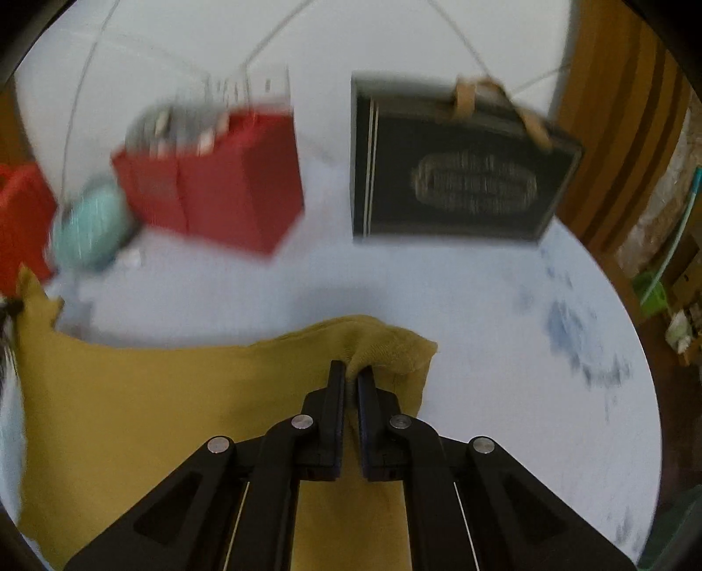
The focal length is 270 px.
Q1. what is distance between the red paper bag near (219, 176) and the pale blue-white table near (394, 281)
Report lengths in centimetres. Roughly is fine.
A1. 21

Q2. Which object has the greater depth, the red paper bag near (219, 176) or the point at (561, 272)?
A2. point at (561, 272)

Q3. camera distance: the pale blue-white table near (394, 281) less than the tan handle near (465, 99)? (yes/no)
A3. No

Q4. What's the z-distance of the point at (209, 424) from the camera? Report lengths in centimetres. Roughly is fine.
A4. 19

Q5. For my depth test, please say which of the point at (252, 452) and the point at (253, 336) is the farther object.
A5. point at (253, 336)

